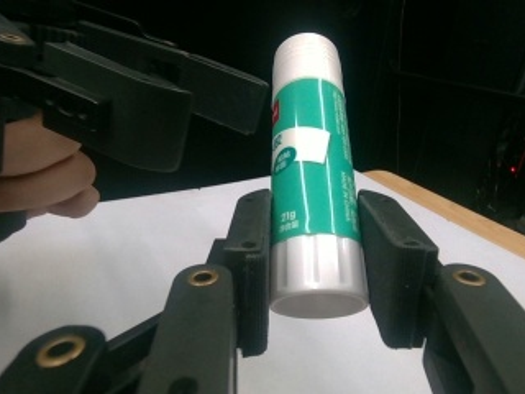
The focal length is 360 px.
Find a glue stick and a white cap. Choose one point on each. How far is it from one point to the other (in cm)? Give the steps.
Glue stick: at (317, 268), depth ≈ 7.3 cm
White cap: at (305, 59), depth ≈ 10.9 cm
Offset in the image plane ≈ 5.7 cm
Depth offset = 10.9 − 7.3 = 3.6 cm
Straight-line distance = √(offset in the image plane² + depth offset²) = √(5.7² + 3.6²) = 6.7 cm
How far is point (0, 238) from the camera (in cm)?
17.2
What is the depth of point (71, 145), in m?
0.158
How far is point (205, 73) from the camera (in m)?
0.159
